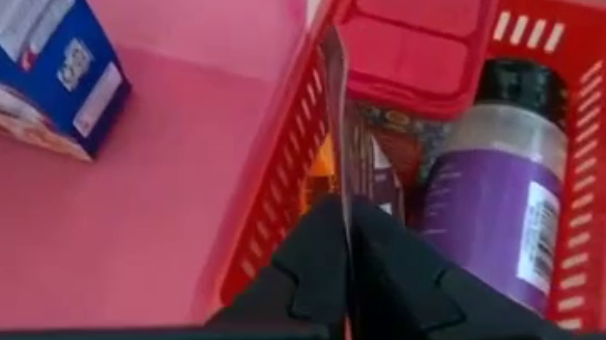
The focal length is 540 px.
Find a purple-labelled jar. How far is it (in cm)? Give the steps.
Location: (491, 213)
Edges: (436, 165), (562, 193)
Apparent size = sqrt((562 - 436)^2 + (193 - 165)^2) = 129 px
Real size: about 4.3 cm
Distance from the camera = focal length * real size / apparent size = 540 * 4.3 / 129 = 18.0 cm
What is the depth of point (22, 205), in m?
0.24
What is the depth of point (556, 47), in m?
0.22
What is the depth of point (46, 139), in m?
0.24
